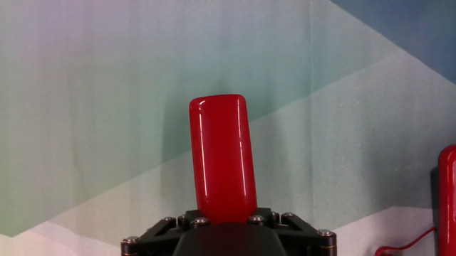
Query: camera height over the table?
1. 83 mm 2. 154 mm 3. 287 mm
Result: 3.
